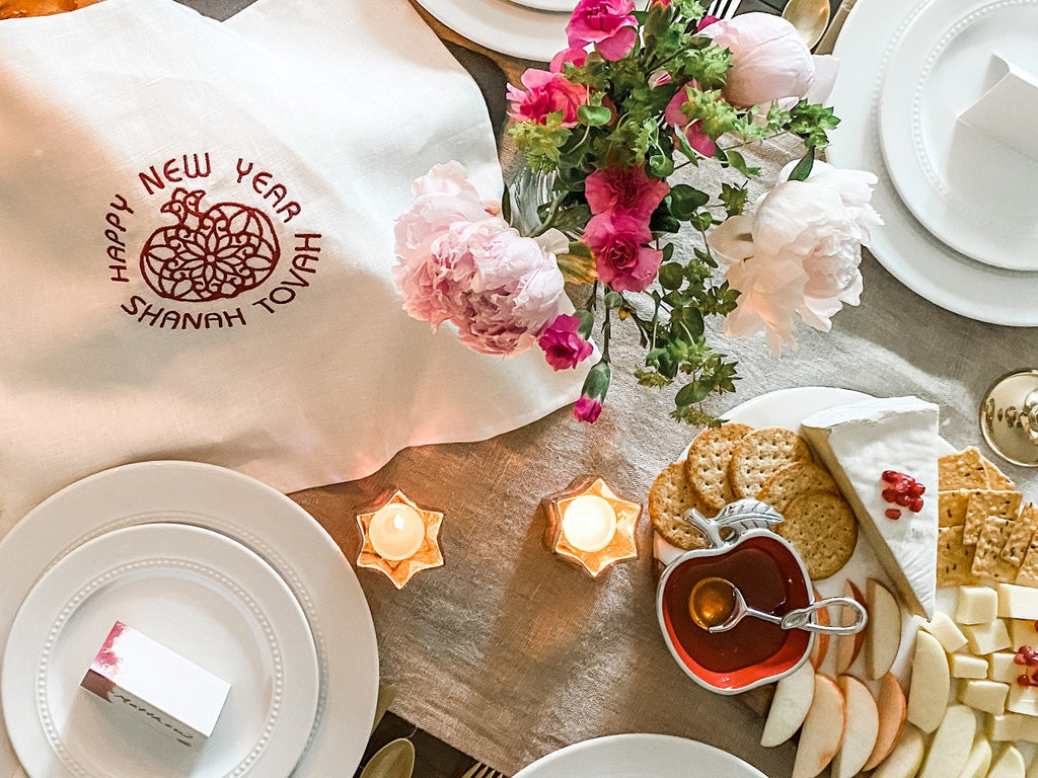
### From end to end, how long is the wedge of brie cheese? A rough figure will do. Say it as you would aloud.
fifteen centimetres

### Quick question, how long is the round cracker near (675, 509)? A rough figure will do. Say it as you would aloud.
six centimetres

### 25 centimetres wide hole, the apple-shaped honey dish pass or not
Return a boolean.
true

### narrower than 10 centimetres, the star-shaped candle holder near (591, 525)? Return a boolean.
true

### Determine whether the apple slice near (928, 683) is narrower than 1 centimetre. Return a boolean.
false

